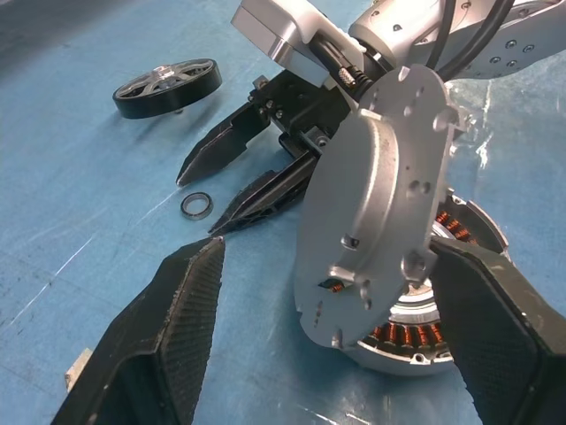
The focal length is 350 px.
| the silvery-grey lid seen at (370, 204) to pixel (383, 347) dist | 7cm |
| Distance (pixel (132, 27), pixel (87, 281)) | 33cm |
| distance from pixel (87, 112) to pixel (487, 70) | 31cm |
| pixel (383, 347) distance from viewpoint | 14cm |
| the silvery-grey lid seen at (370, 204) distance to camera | 10cm |
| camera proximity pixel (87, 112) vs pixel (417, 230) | pixel (417, 230) |
